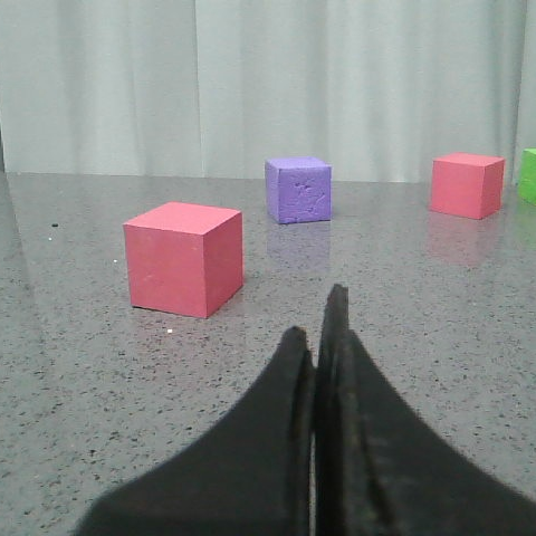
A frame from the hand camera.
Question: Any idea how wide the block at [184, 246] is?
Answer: 8.1 cm

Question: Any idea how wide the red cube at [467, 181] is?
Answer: 7.9 cm

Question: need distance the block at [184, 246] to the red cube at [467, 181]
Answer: 35.4 cm

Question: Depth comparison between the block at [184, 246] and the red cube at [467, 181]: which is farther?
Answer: the red cube

